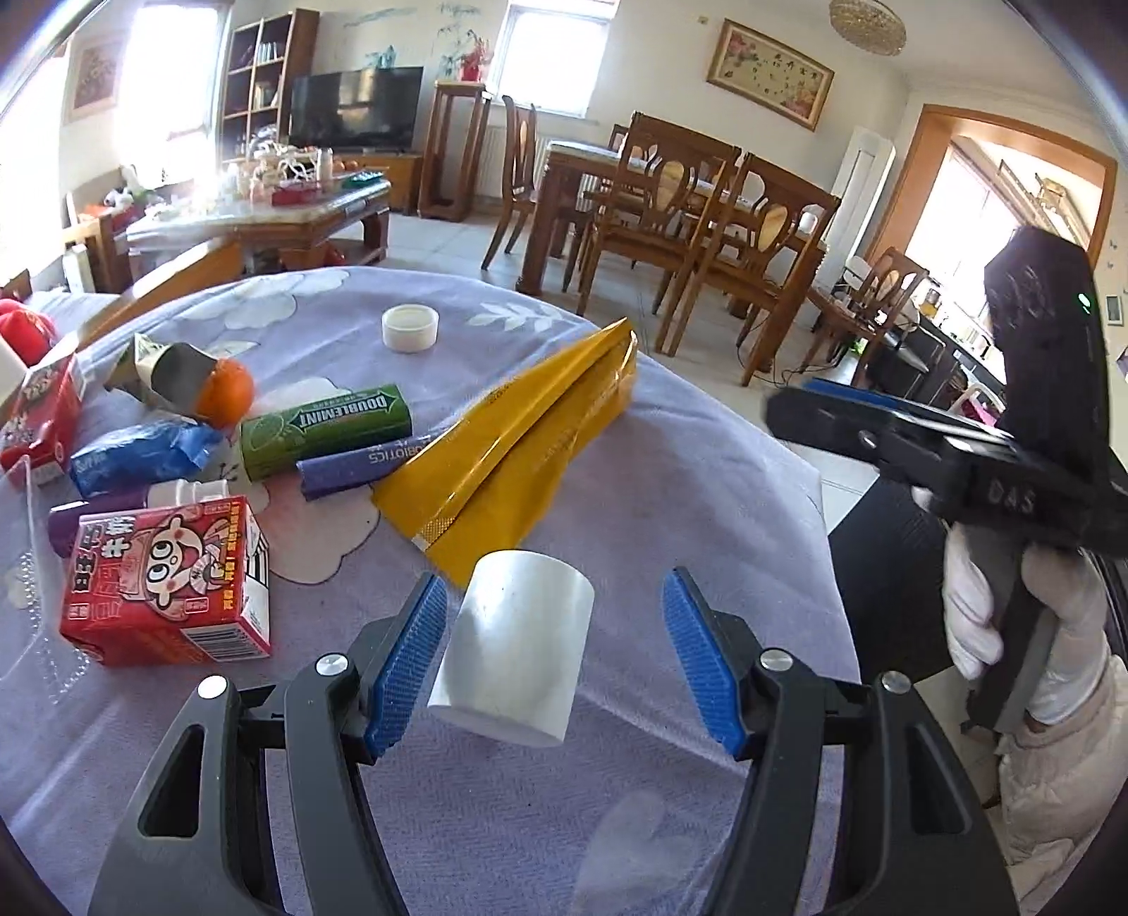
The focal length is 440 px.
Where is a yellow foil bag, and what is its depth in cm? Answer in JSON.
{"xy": [522, 444], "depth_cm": 16.9}
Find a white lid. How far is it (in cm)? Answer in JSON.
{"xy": [410, 327], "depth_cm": 23.0}
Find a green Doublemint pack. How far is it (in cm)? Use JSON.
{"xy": [324, 430], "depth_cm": 16.1}
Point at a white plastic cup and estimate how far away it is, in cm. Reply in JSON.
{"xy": [515, 648], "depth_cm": 9.8}
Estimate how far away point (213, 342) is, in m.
0.208
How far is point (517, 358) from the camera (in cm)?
24.4
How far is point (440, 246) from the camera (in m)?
2.248
